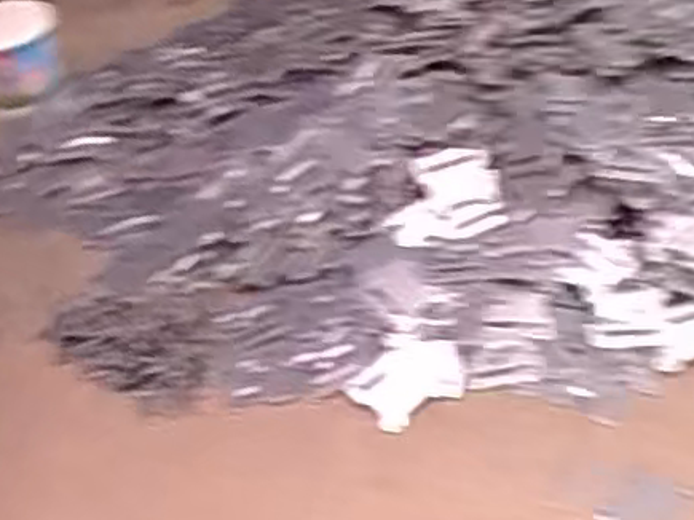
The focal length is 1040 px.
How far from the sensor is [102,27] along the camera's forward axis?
111.8 cm

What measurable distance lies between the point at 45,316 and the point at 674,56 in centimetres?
48.7

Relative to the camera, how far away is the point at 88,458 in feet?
2.15

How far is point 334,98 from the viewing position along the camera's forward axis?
0.83m

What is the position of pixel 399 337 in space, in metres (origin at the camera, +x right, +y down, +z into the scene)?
(0.035, 0.051, 0.685)

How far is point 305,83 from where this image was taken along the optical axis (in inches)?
33.29

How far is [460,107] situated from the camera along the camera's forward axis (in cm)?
77.6

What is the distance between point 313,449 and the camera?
646 millimetres

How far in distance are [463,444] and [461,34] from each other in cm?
32.9

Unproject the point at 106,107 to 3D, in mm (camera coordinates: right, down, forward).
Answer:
(-212, -134, 927)

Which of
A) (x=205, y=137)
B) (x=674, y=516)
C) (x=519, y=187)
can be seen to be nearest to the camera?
(x=674, y=516)

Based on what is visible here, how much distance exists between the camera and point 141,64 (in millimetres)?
942

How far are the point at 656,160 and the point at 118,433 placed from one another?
1.323 feet

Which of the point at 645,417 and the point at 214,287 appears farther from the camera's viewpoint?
the point at 214,287

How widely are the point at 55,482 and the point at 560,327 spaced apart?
1.107ft

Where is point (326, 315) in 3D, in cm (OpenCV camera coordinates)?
(-1.4, 3.8, 71.1)

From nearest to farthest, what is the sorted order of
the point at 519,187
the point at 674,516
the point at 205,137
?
the point at 674,516 → the point at 519,187 → the point at 205,137

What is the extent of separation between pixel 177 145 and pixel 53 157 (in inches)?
4.27

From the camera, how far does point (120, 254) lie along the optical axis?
0.79 metres

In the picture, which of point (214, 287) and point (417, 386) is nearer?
point (417, 386)

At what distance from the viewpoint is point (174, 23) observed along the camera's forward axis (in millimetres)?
1045

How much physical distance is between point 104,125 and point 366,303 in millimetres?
326

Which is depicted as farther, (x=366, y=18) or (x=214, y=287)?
(x=366, y=18)
